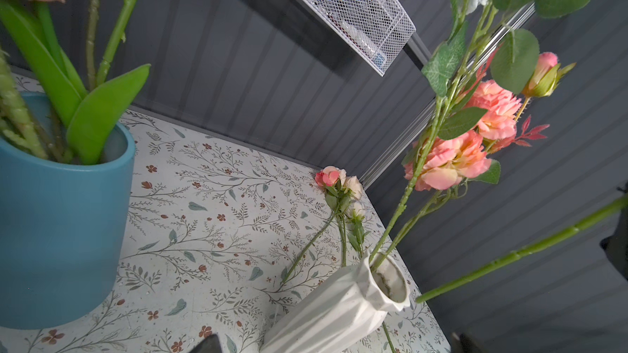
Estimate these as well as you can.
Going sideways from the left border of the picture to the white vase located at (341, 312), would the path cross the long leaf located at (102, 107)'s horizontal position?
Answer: yes
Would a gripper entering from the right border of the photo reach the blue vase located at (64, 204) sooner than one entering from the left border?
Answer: no
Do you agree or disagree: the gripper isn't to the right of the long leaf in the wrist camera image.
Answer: disagree
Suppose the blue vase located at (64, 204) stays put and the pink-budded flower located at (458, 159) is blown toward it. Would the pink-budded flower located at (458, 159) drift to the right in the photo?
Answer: no
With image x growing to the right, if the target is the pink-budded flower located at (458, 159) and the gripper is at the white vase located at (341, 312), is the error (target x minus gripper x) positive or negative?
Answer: positive
